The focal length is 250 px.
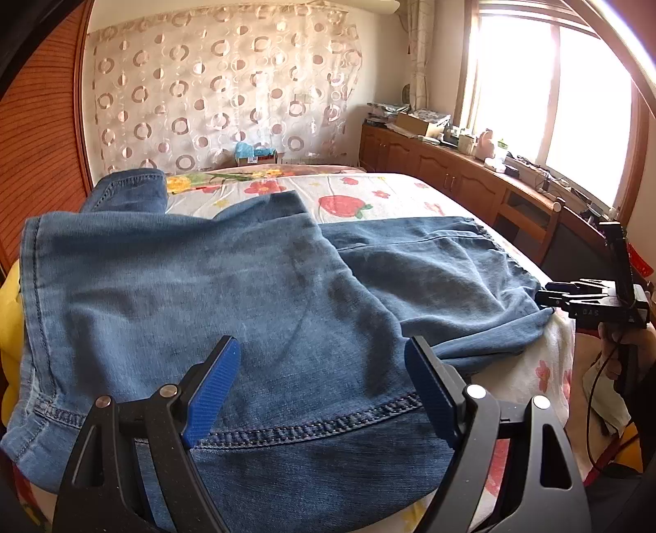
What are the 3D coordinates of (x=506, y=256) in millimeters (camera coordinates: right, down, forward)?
(268, -26, 297)

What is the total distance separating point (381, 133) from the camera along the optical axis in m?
1.833

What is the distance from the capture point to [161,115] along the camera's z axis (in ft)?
4.437

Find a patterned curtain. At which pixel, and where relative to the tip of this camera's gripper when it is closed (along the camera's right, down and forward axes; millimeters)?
(222,94), offset (-759, -1406, 1327)

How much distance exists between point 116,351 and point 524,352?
1.075ft

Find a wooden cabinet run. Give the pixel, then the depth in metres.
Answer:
[451, 171], 1.369 metres

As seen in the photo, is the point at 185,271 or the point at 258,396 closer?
the point at 258,396

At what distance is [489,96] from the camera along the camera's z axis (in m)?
1.251

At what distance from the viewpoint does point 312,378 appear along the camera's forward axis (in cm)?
14.2

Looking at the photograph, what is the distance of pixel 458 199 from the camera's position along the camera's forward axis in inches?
54.35

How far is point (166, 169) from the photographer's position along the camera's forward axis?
5.379ft

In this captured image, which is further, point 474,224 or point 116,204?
point 474,224

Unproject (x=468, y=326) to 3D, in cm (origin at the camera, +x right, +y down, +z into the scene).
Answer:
(12.0, 4.3, 18.0)

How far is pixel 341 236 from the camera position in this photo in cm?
27.6

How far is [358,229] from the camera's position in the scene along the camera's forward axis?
297 mm

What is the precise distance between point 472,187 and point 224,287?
1545mm

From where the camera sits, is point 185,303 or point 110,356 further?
point 185,303

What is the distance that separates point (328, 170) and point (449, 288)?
1408 millimetres

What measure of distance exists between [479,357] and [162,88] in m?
2.214
